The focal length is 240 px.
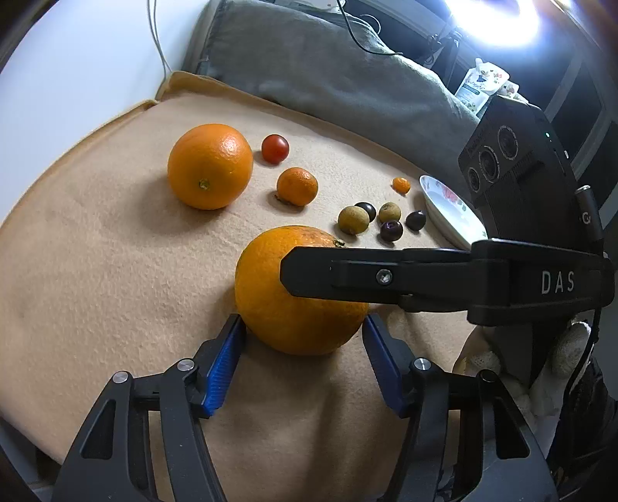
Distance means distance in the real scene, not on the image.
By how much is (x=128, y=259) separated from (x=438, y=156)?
1.608 ft

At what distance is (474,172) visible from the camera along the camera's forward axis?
12.3 cm

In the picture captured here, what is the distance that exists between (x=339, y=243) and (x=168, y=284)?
0.094 meters

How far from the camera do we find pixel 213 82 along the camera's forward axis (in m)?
0.266

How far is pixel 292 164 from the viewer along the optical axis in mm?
250

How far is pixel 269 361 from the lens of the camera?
11.3 cm

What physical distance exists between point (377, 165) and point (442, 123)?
159mm

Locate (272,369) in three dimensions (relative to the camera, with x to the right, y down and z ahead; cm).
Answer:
(-1.6, 5.7, 11.1)

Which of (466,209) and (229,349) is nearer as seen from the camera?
(229,349)

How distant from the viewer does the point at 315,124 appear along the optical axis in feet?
1.118

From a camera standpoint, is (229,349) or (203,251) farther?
(203,251)

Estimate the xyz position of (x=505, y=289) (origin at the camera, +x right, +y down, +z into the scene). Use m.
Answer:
(0.054, 0.009, 0.046)

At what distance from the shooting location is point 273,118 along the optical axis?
1.011 feet

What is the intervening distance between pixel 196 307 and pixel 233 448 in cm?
7.4

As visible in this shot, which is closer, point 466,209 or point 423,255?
point 423,255

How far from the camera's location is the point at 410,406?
6.0 cm

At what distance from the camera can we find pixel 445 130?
332mm
